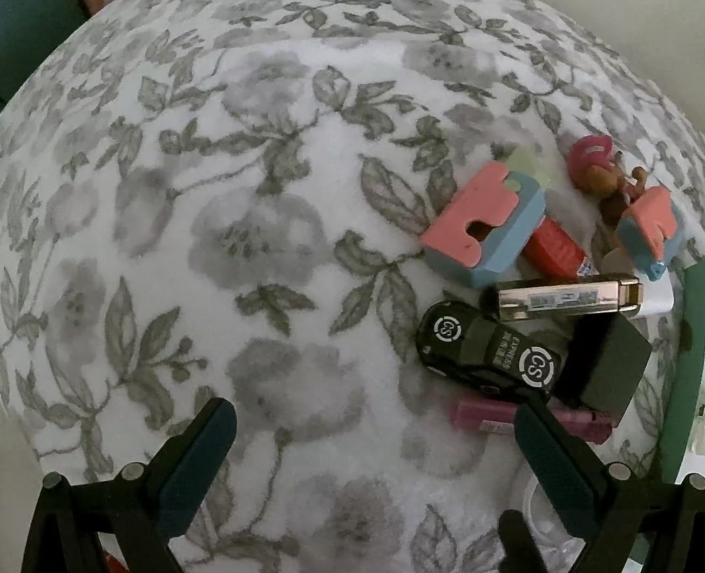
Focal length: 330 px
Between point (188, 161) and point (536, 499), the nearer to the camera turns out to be point (536, 499).
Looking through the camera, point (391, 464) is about one hundred thirty-six millimetres away.
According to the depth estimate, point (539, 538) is one hundred twenty-two millimetres from the camera.
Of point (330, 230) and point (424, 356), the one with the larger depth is point (330, 230).
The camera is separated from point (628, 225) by one hundred thirty millimetres.
